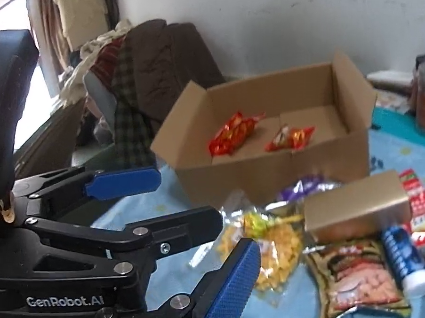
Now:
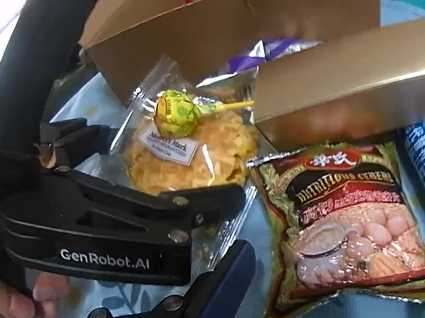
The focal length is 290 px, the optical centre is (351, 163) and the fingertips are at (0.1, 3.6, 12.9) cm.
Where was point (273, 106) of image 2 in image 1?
[315, 223]
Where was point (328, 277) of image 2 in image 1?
[351, 300]
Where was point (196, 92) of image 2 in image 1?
[265, 212]
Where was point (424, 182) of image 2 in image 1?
[391, 258]
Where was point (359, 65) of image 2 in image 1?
[358, 200]
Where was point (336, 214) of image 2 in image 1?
[353, 274]
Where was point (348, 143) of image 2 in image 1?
[355, 240]
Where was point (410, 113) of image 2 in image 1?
[384, 224]
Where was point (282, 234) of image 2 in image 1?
[325, 285]
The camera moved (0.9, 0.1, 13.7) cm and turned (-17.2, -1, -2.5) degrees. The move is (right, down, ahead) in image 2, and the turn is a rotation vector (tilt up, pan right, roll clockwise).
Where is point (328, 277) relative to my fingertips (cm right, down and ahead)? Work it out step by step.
Match in image 1: (351, 300)
Lens distortion: too large to triangulate
Depth by eye ≈ 9.7 cm
Right of the camera ≈ -0.8 cm
Down from the camera ≈ 4.0 cm
From the fingertips = (right, down, depth) - fingertips = (-0.8, 4.0, 9.7) - (0.1, 3.6, 12.9) = (-0.9, 0.4, -3.2) cm
Would the fingertips close on that exact spot? maybe
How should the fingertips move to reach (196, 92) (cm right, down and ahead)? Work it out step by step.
Match in image 1: (265, 212)
Lens distortion: too large to triangulate
Depth by eye ≈ 15.0 cm
Right of the camera ≈ -9.1 cm
Down from the camera ≈ -4.2 cm
From the fingertips = (right, down, depth) - fingertips = (-9.1, -4.2, 15.0) - (0.1, 3.6, 12.9) = (-9.2, -7.8, 2.1) cm
Would the fingertips close on that exact spot? no
